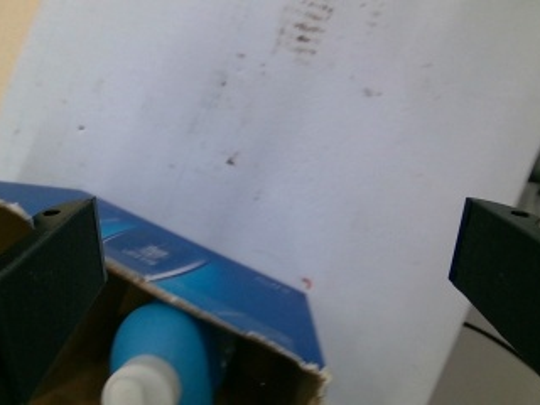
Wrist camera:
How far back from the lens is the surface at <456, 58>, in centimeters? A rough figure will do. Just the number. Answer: 35
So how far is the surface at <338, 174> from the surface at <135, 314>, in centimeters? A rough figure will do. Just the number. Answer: 23
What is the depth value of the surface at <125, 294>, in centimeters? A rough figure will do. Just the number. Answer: 34
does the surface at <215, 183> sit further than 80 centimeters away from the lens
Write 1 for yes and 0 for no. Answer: 0
